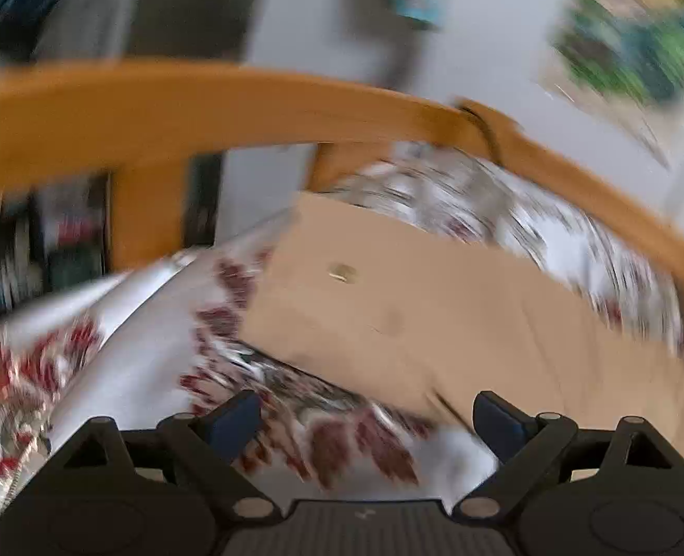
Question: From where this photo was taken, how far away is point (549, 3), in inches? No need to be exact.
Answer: 18in

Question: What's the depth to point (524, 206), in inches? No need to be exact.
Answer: 15in

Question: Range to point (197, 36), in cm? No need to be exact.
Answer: 91cm

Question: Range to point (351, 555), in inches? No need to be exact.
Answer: 2in

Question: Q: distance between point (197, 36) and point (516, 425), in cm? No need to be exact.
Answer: 120cm

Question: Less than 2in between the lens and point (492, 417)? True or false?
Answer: False

